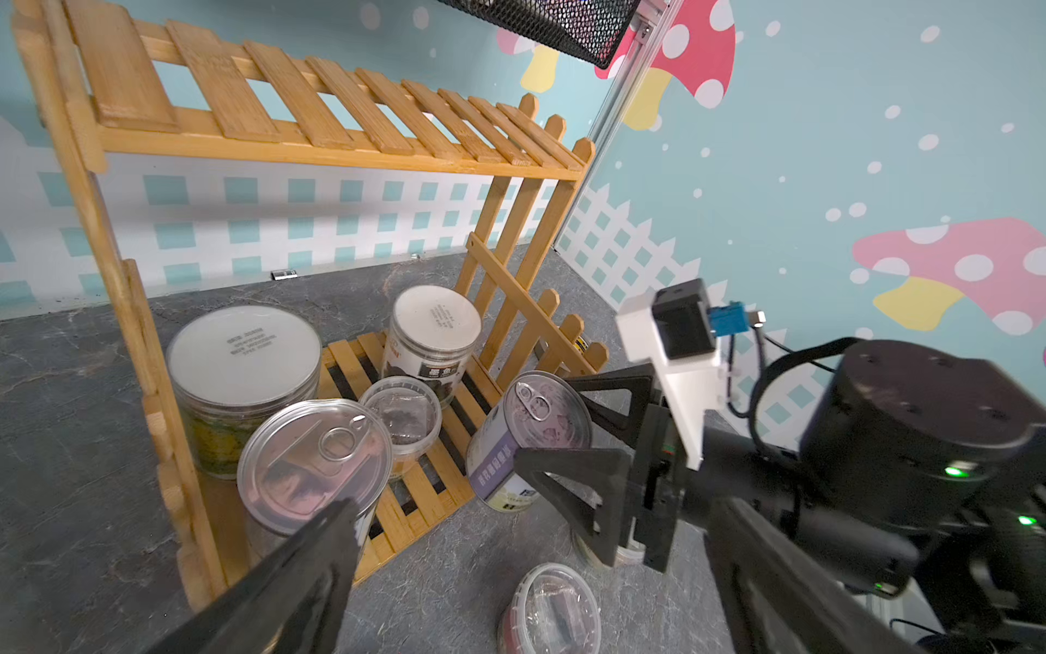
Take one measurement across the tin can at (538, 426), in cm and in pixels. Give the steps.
Actual size ~ 10.8 cm
Edges: (474, 490), (574, 391)
Apparent size = sqrt((574 - 474)**2 + (490 - 391)**2) = 141 px
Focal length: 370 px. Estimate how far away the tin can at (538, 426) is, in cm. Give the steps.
Depth = focal length * actual size / apparent size = 370 * 10.8 / 141 = 28.3 cm
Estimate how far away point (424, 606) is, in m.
0.294
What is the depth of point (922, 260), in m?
0.496
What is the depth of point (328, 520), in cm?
8.7
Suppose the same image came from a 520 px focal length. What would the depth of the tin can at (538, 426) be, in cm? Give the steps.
Depth = focal length * actual size / apparent size = 520 * 10.8 / 141 = 39.8 cm
